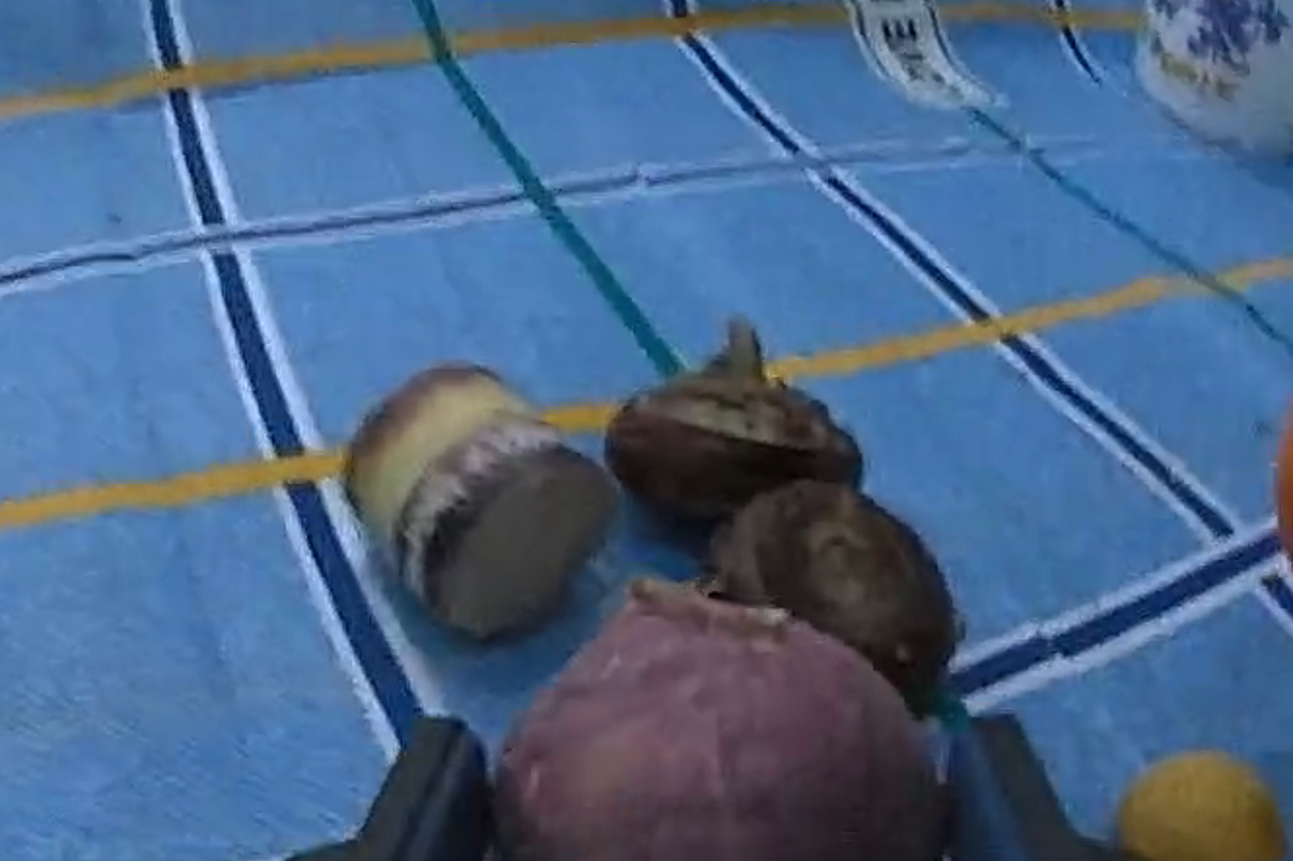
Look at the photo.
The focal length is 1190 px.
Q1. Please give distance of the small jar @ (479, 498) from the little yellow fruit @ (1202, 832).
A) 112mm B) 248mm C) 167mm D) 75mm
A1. A

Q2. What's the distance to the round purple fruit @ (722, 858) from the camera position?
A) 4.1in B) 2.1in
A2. A

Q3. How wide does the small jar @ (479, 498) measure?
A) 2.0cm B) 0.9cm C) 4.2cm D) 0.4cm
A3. C

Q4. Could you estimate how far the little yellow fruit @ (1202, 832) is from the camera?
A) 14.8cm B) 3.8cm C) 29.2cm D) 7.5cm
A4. A

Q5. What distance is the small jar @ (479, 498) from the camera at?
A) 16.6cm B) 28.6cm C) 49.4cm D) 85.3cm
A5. A

